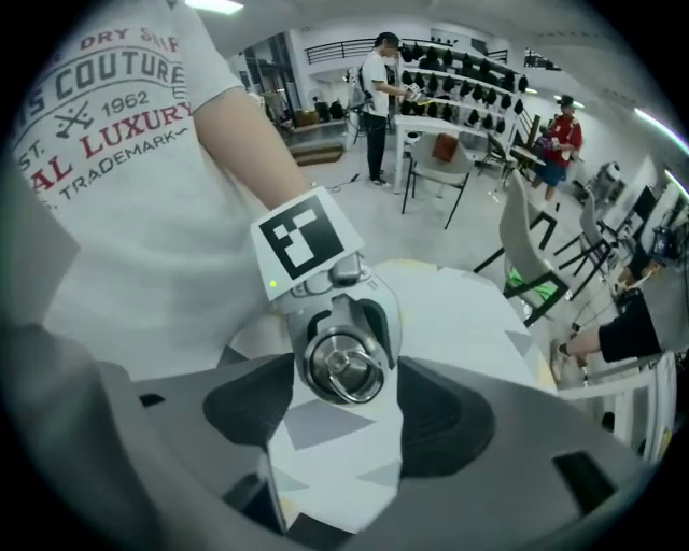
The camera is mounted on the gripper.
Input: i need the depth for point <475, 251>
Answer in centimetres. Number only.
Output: 113.8
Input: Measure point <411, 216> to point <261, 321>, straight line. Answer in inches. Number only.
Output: 59.4
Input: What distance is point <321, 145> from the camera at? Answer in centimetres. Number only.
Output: 262.0
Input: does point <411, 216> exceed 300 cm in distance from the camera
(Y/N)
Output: N
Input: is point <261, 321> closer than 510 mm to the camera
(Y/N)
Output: Y
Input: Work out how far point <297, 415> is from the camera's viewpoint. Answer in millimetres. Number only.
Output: 179
